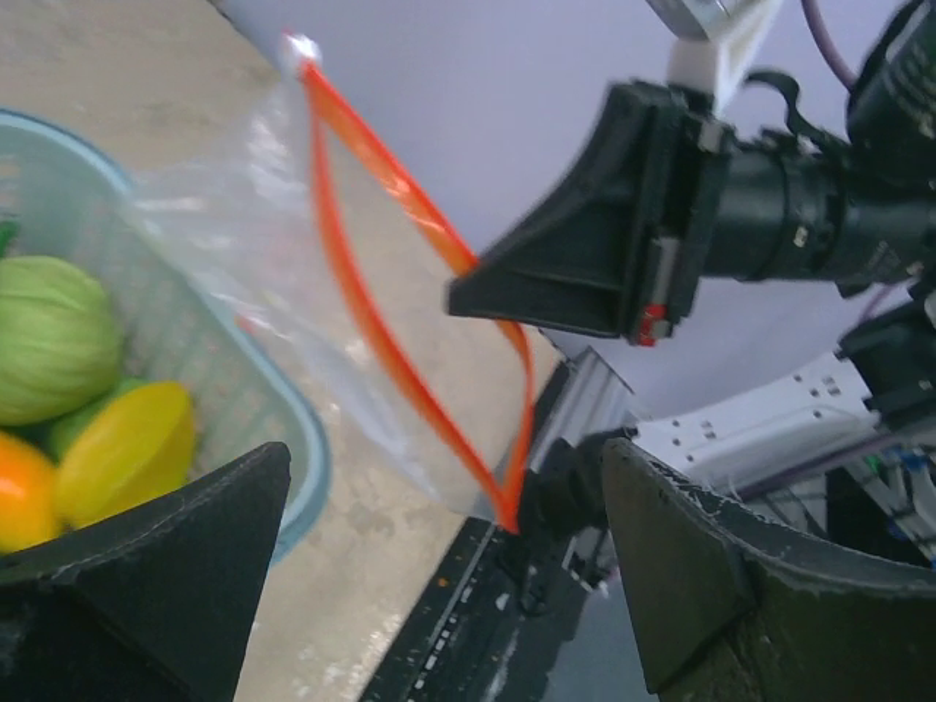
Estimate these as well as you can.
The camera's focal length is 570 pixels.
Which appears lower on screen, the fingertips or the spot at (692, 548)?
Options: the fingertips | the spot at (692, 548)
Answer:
the spot at (692, 548)
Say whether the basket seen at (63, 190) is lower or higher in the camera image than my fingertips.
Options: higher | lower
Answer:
higher
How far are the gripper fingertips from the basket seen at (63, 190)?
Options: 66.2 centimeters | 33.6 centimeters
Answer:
33.6 centimeters
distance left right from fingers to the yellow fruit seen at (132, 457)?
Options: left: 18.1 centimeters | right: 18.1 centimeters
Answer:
left: 18.1 centimeters
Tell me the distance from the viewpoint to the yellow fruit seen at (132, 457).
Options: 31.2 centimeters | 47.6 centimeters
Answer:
31.2 centimeters
